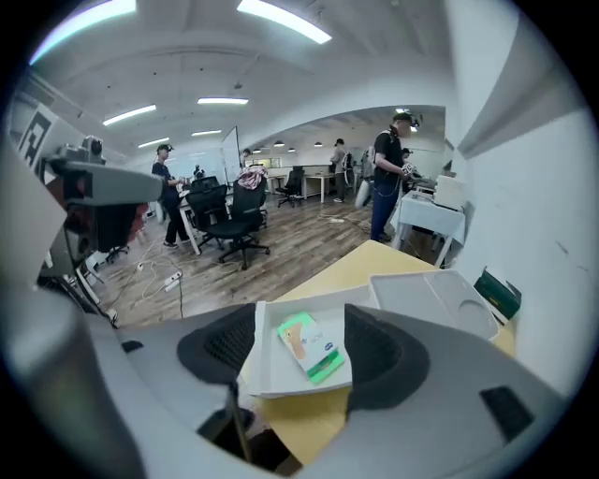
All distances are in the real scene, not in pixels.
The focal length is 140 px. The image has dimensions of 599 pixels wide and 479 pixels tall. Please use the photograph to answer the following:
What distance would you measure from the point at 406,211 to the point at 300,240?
4.432 ft

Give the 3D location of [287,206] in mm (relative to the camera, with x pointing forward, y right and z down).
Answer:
(3528, -272, -755)

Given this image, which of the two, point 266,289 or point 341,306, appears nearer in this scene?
point 341,306

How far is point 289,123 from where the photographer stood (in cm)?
314.0

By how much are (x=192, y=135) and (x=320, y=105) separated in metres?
4.811

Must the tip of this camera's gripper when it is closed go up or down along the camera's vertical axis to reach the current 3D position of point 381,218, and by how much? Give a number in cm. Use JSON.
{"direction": "up", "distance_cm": 25.6}

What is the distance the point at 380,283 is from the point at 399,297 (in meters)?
0.046

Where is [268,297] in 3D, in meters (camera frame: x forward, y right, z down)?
(1.186, -0.271, 0.547)

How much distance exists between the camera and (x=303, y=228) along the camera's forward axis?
235.7 cm

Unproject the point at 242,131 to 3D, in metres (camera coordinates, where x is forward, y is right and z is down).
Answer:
(4.660, -2.219, -4.180)

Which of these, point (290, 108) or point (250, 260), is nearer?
point (250, 260)

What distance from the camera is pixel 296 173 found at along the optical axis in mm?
3486

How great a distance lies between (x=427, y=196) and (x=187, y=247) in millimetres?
3357

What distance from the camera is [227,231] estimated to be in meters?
1.375

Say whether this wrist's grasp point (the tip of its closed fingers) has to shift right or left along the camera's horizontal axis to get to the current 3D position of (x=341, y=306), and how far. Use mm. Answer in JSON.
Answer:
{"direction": "right", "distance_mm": 103}

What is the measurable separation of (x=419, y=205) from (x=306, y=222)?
1.838m

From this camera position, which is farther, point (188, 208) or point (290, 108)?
point (290, 108)

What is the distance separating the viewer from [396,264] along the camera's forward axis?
16.15 inches

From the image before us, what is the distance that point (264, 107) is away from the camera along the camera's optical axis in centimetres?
338.4

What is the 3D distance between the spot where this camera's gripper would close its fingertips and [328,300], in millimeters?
205

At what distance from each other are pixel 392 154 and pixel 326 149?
16.127 ft

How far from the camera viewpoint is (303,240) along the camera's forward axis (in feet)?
6.571

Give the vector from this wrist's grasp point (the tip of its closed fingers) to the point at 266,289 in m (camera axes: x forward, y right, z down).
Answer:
(1.155, -0.296, 0.453)

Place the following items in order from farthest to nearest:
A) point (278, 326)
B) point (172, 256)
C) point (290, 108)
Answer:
point (290, 108) → point (172, 256) → point (278, 326)

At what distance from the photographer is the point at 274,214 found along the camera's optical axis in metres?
3.047

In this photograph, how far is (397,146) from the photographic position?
3.565 ft

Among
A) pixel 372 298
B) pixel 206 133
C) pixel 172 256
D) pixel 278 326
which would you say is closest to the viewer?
pixel 372 298
